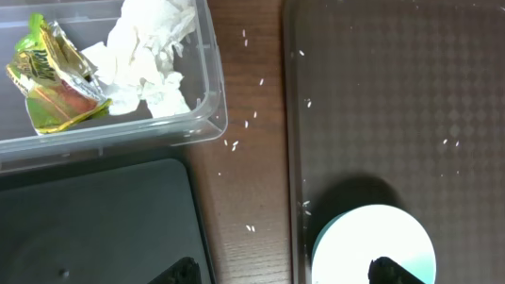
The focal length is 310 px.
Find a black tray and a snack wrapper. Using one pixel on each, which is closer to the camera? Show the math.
Black tray: at (400, 60), depth ≈ 33.3 cm
Snack wrapper: at (49, 71), depth ≈ 24.5 cm
Compare the depths: 24.5 < 33.3
Closer: snack wrapper
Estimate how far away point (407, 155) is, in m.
0.333
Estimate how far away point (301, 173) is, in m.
0.312
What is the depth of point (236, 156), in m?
0.304
